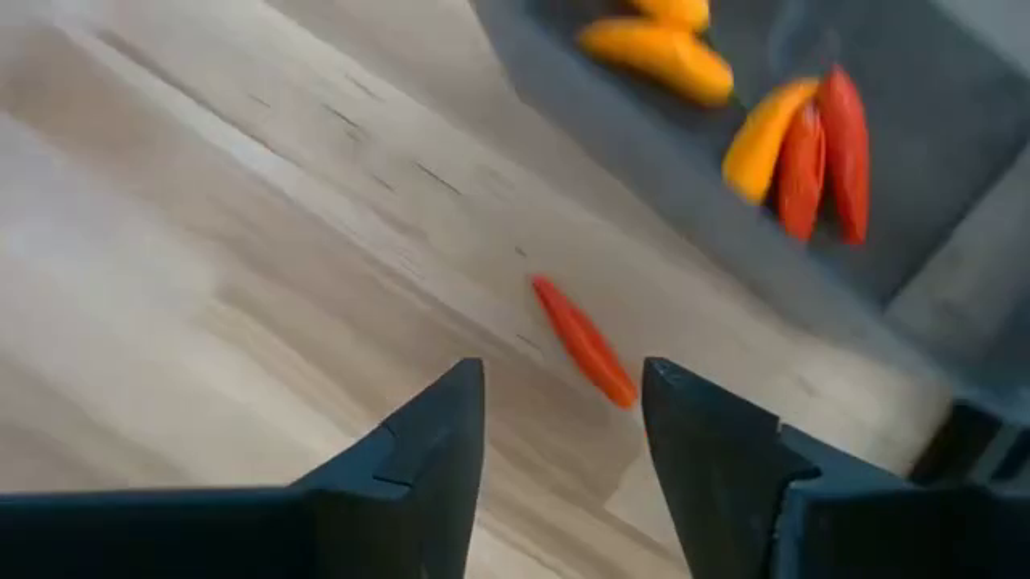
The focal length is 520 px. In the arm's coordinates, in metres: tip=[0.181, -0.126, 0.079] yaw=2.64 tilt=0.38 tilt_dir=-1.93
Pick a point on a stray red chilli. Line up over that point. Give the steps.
Stray red chilli: pixel (583, 341)
Going straight down, the gripper lands at: (569, 347)
Error right in the picture ≈ 0.005 m
Error up in the picture ≈ 0.002 m
Picture right, in the arm's axes = (cos(yaw), sin(yaw)) = (cos(2.64), sin(2.64)) = (-0.877, 0.481)
Picture up, in the arm's axes = (-sin(yaw), cos(yaw)) = (-0.481, -0.877)
Move = error right * picture right + error up * picture up = 0.005 * (-0.877, 0.481) + 0.002 * (-0.481, -0.877) = (-0.005, 0.001) m
Target = tip + move = (0.181, -0.126) + (-0.005, 0.001) = (0.176, -0.125) m
Length of the move = sqrt((-0.005)^2 + 0.001^2) = 0.005 m
Lined up before the move (within 0.02 m)? 0.005 < 0.02, so yes
